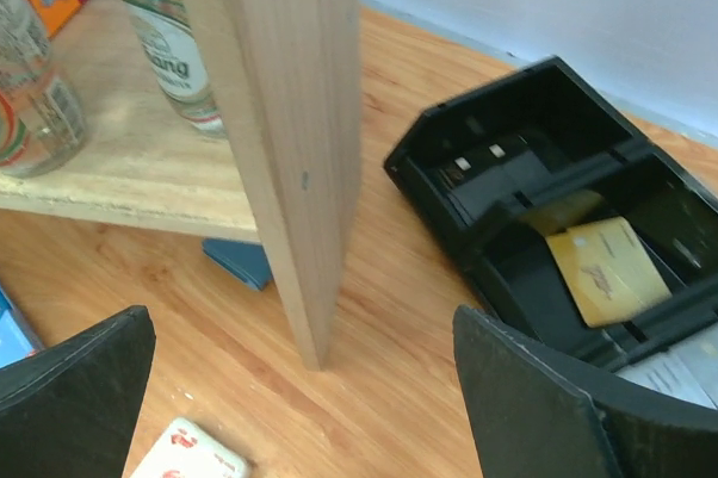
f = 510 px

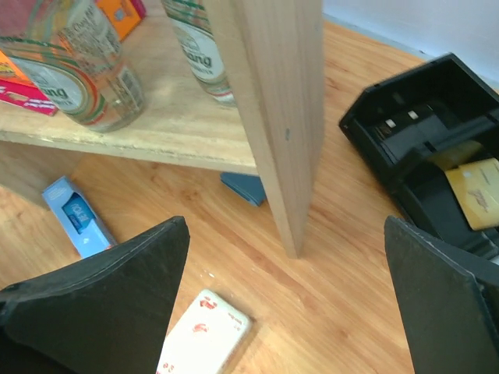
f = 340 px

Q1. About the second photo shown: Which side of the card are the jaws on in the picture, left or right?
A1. left

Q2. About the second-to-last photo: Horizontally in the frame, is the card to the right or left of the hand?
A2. right

